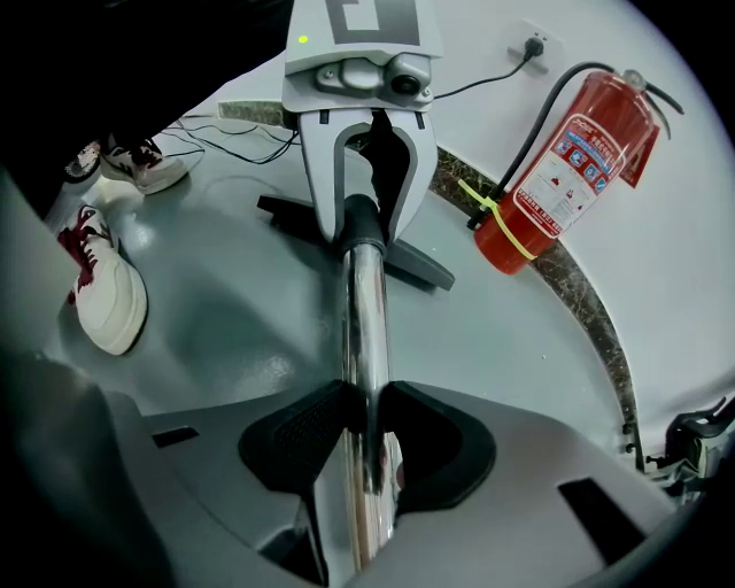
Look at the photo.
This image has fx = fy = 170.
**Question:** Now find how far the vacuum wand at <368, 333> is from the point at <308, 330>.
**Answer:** Approximately 9.1 cm.

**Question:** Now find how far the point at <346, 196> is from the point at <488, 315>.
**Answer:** Approximately 31.6 cm.

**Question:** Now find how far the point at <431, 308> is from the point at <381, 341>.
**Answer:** Approximately 13.7 cm.

